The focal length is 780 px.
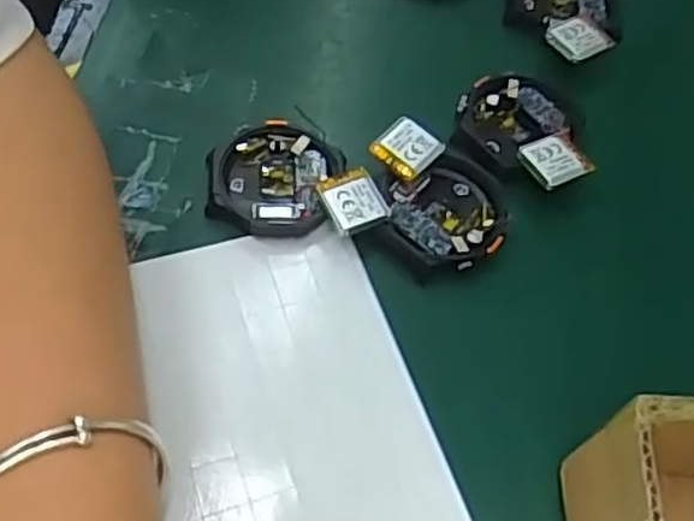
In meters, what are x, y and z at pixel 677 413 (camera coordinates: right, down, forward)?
(0.087, 0.040, 0.219)

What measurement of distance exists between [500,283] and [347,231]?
0.063 metres

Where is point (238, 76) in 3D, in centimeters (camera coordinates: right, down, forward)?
(-4.6, -7.9, 32.7)

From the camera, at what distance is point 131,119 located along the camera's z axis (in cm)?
31.0

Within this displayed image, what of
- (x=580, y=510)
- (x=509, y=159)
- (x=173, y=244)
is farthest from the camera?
(x=509, y=159)

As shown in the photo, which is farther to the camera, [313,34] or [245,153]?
[313,34]

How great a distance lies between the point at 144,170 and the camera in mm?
300

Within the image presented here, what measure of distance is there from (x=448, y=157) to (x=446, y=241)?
0.036m

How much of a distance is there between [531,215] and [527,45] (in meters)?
0.087

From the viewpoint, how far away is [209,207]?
0.291 meters

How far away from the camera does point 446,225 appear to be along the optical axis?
30.5 cm

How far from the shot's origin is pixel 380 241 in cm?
29.4

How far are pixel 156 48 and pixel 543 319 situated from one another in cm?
19.6

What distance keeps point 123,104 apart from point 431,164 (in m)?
0.128

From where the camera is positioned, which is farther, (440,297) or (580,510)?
(440,297)

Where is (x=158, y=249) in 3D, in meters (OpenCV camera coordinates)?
(-0.070, -0.004, 0.284)

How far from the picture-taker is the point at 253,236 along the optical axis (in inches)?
11.50

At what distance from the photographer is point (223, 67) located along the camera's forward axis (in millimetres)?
331

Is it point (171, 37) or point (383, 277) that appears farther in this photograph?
point (171, 37)

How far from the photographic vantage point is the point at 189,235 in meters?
0.289

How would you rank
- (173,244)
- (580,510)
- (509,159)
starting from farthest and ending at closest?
(509,159), (173,244), (580,510)

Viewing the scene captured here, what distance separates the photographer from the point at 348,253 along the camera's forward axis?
0.294 meters

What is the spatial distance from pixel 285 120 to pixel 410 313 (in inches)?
3.53
